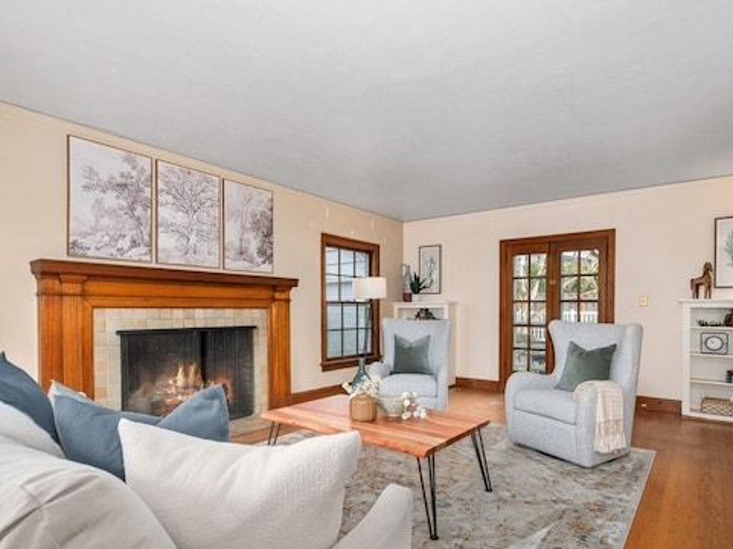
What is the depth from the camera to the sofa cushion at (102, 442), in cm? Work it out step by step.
Edges: (57, 438), (230, 429)
Actual size across the line of sight ≈ 39.5 cm
Size in pixels = √((230 - 57)² + (438 - 429)²) = 173 px
Focal length ≈ 440 px
Distance = focal length · actual size / size in pixels = 440 · 39.5 / 173 = 100.5 cm
